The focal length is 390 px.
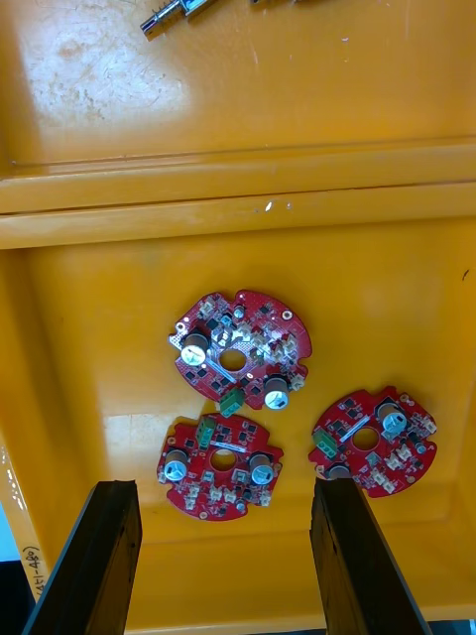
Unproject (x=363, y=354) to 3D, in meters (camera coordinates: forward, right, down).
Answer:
(0.272, 0.094, 0.033)

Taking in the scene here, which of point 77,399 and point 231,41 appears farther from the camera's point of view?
point 77,399

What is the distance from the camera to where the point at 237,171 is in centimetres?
16.9

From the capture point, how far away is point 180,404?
0.283 m

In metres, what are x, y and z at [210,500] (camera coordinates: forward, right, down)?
(0.298, -0.014, 0.148)

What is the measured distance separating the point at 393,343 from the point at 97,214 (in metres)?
0.208

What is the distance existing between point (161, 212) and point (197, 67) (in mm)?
96

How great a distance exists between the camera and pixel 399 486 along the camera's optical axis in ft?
0.966

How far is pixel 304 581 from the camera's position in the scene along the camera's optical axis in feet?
0.982

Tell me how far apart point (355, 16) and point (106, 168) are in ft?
0.505

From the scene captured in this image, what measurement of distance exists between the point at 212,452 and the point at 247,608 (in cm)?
11.7

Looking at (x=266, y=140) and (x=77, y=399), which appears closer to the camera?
(x=266, y=140)

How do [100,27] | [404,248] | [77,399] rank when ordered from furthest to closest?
[77,399] > [404,248] > [100,27]

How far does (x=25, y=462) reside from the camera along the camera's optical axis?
9.28 inches

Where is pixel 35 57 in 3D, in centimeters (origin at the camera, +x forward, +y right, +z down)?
(20.6, -10.3, -13.4)

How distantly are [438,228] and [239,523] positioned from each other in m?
0.275

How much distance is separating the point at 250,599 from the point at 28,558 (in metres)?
0.163

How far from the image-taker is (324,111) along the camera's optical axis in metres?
0.219

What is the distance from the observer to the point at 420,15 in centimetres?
20.3

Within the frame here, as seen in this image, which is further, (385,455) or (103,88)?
(385,455)

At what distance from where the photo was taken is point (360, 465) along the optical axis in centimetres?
29.5

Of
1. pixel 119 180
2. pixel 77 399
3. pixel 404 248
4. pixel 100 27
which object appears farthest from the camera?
pixel 77 399

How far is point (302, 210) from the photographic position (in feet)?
0.574
